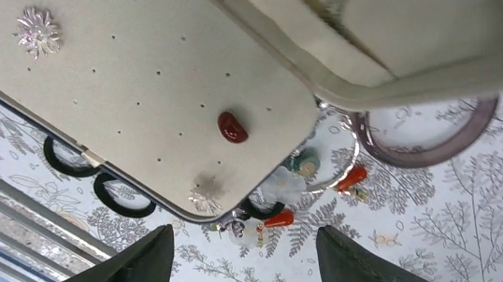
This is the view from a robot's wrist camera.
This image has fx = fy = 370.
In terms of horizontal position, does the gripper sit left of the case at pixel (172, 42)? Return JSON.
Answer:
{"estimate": false}
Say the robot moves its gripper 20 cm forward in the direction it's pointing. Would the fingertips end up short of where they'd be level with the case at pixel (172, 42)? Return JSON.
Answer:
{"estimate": false}
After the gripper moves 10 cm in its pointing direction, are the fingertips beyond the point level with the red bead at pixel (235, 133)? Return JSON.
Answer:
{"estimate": true}
